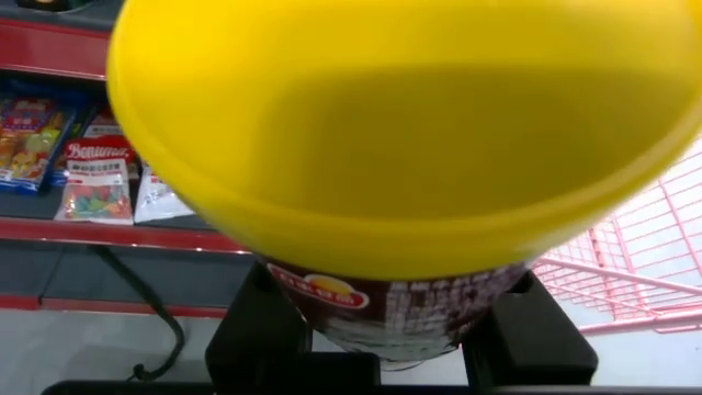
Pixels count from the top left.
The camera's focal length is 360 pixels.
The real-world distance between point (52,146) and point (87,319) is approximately 21.4 inches.
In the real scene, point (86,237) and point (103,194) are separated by 3.3 inches, point to point.
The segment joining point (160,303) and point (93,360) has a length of 8.6 inches.
